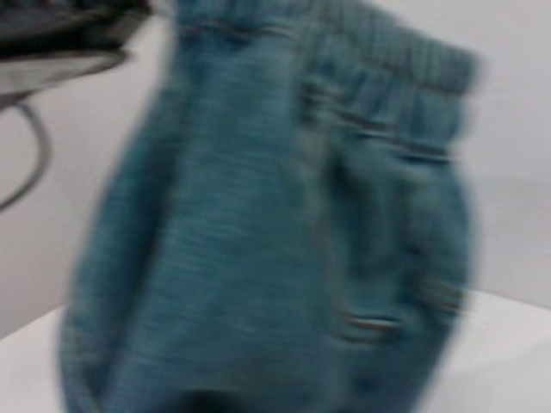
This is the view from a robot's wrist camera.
Q1. As seen in the photo, which lies farther from the camera: pixel x=2, y=120 or pixel x=451, y=387?
A1. Pixel x=2, y=120

Q2. Looking at this photo, what's the depth of pixel x=476, y=115, in centimetres?
A2. 33 centimeters

Q3. Is pixel x=45, y=283 farther from the camera than pixel x=496, y=274, or is it the other way around?
A3. Pixel x=45, y=283

Q4. Could you estimate how far pixel x=7, y=286 is from the camera, in centimetres?
A4. 75 centimeters

